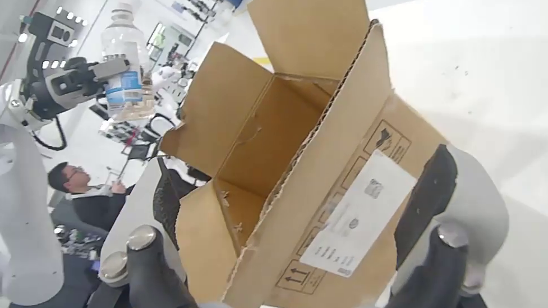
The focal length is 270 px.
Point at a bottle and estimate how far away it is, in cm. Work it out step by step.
Location: (128, 92)
Endpoints: (120, 3), (132, 120)
Size in pixels = √((132 - 120)² + (120 - 3)²) = 118 px
Physical size ≈ 18.5 cm
Distance from the camera = focal length · physical size / size in pixels = 270 · 18.5 / 118 = 42.3 cm
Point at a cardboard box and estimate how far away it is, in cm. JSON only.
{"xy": [285, 141], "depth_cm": 42.3}
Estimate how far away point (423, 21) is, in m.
0.468
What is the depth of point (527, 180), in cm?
25.2
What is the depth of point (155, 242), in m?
0.079
